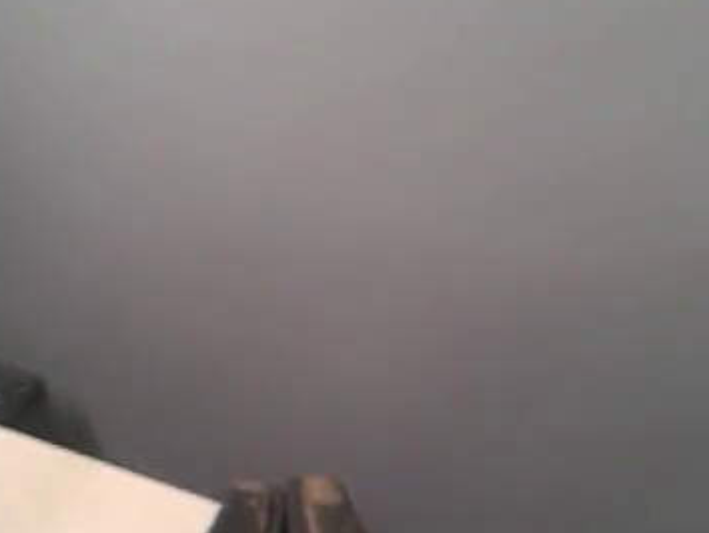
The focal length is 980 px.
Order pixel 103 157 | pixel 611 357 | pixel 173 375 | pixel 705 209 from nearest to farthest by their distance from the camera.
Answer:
pixel 705 209, pixel 611 357, pixel 103 157, pixel 173 375

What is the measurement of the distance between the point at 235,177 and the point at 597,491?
1.288ft

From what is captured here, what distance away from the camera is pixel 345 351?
855 mm

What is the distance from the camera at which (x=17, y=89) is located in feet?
2.948

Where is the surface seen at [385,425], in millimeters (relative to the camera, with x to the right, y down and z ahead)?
(27, 140, 866)

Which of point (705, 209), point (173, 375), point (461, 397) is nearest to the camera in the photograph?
point (705, 209)

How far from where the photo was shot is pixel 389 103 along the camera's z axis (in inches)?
29.77

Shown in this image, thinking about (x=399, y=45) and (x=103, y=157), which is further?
(x=103, y=157)

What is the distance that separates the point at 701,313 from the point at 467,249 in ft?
0.568

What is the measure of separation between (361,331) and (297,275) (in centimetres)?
7.3

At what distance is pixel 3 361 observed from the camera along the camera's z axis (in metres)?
1.054

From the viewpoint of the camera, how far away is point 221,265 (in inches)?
34.53

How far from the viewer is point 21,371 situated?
1.038m

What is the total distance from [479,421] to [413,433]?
6.3 centimetres

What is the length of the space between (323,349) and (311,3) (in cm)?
29.5

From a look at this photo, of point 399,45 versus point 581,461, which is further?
point 581,461

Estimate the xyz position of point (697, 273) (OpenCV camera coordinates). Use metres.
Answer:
(0.239, 0.005, 0.712)

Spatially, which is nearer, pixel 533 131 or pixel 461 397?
pixel 533 131

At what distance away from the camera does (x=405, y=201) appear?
0.780 m

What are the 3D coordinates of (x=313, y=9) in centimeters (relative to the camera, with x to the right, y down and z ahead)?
(-3.1, -19.5, 75.3)

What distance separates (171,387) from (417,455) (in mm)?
259

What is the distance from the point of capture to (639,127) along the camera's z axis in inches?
27.23

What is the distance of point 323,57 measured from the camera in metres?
0.764
